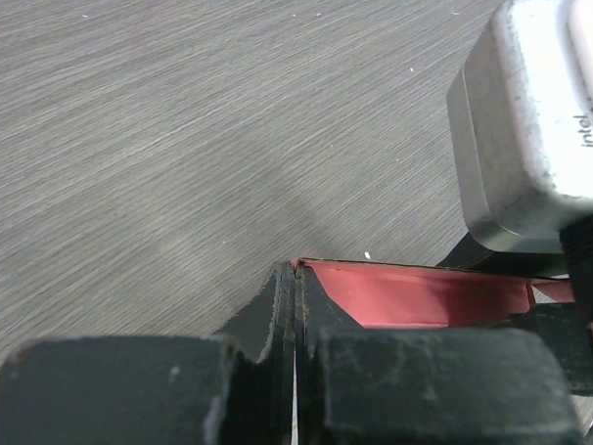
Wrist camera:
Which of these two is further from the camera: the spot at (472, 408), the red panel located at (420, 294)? The red panel located at (420, 294).
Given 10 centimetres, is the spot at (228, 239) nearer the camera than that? No.
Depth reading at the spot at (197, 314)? 22.2 centimetres.
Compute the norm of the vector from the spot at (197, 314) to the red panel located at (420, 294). 12.6 centimetres.
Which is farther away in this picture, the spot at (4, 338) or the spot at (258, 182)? The spot at (258, 182).
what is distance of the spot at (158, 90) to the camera 26.1 centimetres.
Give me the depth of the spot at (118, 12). 27.2 centimetres.
